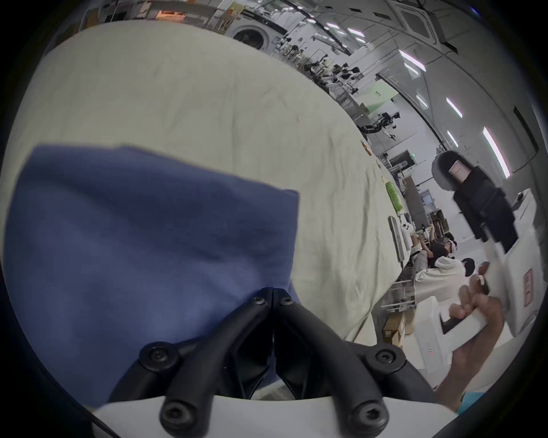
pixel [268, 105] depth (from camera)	0.238 m
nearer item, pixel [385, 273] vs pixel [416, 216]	pixel [385, 273]
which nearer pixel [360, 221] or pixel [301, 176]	pixel [301, 176]
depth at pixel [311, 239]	0.192 m
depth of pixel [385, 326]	1.343 m
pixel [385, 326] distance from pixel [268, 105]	2.273 m
